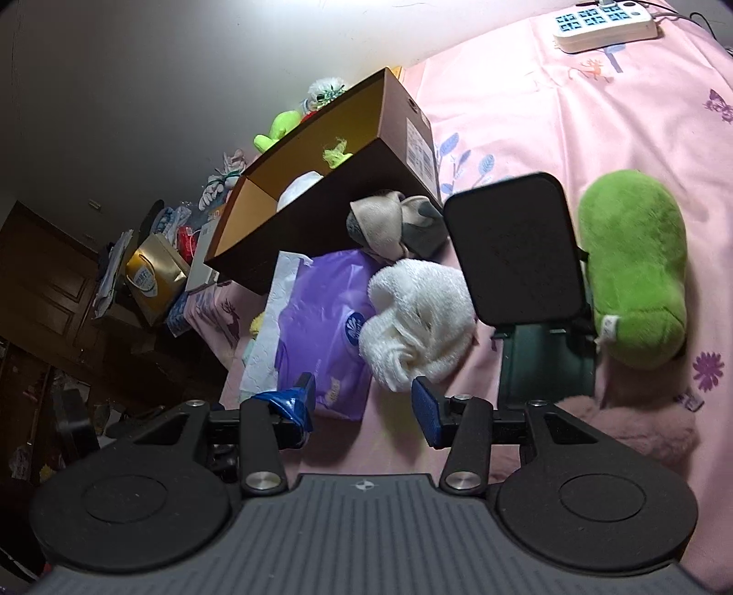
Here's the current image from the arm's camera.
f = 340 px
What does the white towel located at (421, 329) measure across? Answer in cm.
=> About 7.9 centimetres
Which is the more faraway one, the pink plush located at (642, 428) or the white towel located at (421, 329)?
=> The white towel
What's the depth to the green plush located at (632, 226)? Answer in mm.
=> About 147 millimetres
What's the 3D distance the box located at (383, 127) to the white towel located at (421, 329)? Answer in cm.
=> About 19.6 centimetres
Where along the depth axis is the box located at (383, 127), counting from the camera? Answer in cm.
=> About 29.9 centimetres
